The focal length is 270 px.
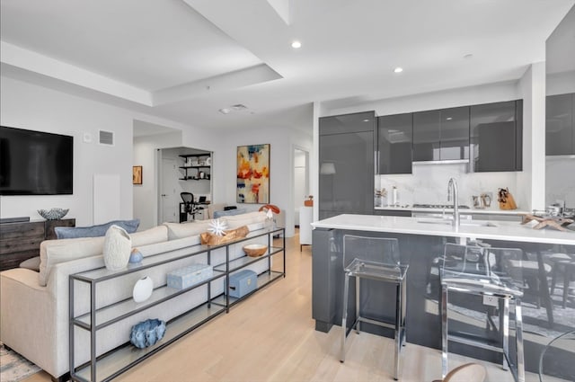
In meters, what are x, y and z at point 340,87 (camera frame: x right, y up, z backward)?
(0.80, 1.54, -4.02)

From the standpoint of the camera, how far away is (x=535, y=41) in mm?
2734

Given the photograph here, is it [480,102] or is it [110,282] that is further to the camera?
[480,102]

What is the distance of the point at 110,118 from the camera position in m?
4.93

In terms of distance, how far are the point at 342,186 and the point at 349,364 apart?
289cm

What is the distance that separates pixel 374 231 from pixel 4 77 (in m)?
5.14

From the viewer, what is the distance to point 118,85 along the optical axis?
4453mm

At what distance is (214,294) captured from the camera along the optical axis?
291cm

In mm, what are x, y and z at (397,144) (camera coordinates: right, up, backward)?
(1775, 753, -4340)

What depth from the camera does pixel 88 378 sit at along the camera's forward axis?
5.53 ft

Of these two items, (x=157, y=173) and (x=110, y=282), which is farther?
(x=157, y=173)

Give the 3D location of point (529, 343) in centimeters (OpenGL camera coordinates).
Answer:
(163, -103, -181)

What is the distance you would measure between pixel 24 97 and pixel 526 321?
6158 millimetres

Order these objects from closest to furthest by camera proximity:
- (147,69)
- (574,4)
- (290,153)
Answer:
(574,4)
(147,69)
(290,153)

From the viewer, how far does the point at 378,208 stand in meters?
4.23

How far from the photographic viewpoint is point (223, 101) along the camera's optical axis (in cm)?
465

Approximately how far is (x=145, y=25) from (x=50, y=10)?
0.83 m

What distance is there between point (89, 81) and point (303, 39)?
11.3 feet

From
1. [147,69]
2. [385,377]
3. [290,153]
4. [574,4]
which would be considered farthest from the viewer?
[290,153]

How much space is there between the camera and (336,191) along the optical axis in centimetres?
451

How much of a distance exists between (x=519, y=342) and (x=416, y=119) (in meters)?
3.35

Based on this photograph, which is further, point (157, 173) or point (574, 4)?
point (157, 173)

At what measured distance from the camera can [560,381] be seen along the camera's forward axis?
5.61 feet
